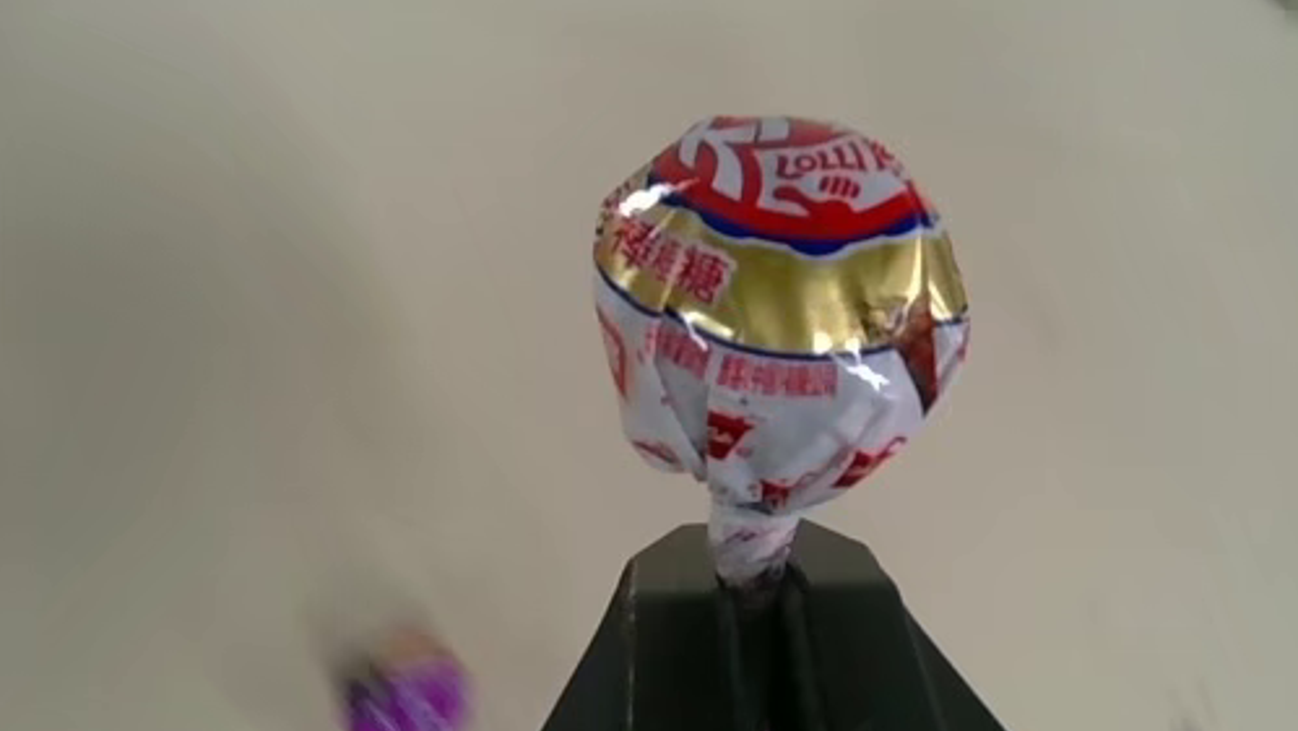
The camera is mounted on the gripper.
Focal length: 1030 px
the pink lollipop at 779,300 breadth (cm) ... 3
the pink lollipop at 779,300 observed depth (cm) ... 7
